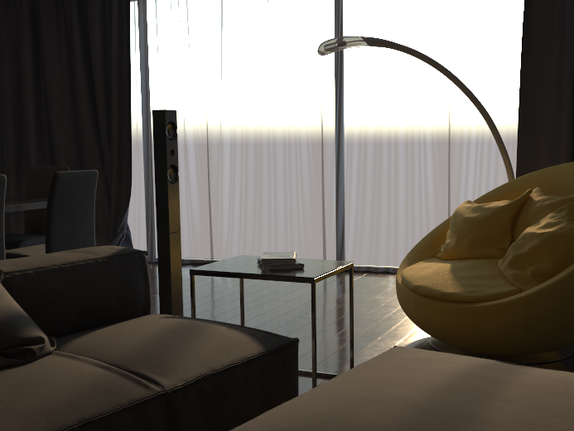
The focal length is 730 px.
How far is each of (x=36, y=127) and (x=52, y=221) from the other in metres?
3.15

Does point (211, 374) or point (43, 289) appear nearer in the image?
point (211, 374)

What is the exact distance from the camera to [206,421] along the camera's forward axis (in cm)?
226

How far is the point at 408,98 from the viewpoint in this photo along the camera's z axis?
19.9 feet

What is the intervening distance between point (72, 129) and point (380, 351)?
4.33m

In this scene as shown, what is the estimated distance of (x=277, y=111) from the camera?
6.42 m

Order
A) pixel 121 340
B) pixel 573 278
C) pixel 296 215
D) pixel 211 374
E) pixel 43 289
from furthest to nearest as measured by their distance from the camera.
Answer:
pixel 296 215 → pixel 573 278 → pixel 43 289 → pixel 121 340 → pixel 211 374

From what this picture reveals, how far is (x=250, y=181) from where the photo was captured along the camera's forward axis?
6.58 m

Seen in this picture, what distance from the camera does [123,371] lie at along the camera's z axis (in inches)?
87.7

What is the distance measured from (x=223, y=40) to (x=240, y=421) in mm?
4686

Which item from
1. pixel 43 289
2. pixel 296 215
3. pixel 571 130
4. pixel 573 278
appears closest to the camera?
pixel 43 289

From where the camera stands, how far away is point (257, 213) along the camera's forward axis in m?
6.60

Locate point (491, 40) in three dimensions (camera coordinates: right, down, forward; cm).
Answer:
(164, -140, 577)

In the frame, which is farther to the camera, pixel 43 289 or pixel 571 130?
pixel 571 130

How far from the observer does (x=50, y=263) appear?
2.83m

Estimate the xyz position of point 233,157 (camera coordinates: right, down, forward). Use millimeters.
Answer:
(-480, -518, 6618)

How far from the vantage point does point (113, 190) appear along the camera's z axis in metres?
6.88

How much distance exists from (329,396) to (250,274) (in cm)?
116

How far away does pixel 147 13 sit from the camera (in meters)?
6.78

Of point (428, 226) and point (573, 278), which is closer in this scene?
point (573, 278)

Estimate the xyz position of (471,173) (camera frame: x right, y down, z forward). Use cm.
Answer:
(151, -34, 590)

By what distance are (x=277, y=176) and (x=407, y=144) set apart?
3.86 ft

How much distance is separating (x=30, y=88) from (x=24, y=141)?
1.73 ft
